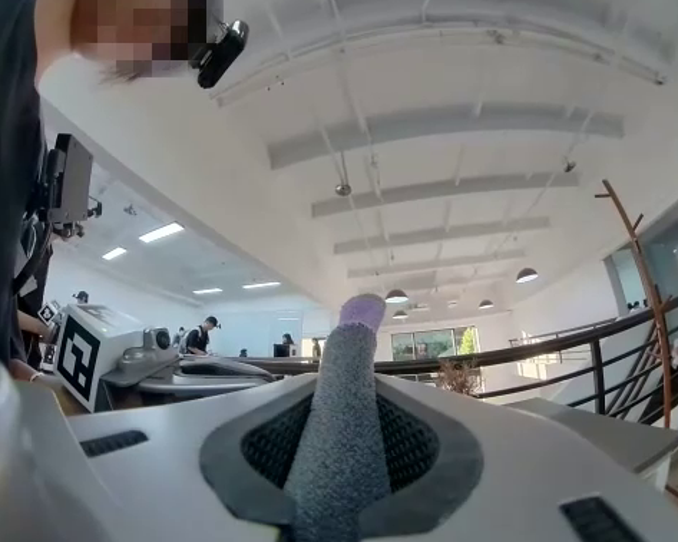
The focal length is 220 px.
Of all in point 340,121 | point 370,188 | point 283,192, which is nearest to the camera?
point 340,121

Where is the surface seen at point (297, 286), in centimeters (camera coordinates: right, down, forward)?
(-71.8, 25.9, 370.9)

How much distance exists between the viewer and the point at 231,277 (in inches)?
249.14

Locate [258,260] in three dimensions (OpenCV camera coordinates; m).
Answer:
(-1.020, -0.136, 2.679)

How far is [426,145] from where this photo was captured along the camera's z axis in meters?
2.555

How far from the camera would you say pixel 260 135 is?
2.549m

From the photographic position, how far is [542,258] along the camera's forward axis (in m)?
4.478

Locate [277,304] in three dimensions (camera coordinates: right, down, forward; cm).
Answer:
(-178.3, 97.2, 613.2)

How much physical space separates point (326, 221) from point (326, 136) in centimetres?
263.4

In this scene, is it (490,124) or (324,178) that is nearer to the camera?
(490,124)

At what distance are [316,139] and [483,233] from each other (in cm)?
443.3

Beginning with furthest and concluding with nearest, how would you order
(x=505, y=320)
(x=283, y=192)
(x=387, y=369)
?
(x=505, y=320) → (x=283, y=192) → (x=387, y=369)

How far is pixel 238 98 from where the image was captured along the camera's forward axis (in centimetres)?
180.0

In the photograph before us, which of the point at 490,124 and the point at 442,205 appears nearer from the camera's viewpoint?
the point at 490,124

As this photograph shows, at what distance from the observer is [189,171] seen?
1649 millimetres

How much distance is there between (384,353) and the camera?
7.416 meters

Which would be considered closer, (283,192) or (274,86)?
(274,86)

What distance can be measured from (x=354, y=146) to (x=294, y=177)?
126.3 cm

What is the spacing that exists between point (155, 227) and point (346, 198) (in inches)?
165.83

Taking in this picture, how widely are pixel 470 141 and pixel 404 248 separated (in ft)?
11.102

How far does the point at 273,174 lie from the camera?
9.901 ft

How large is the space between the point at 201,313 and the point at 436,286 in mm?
8142

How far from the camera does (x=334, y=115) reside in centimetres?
235.1
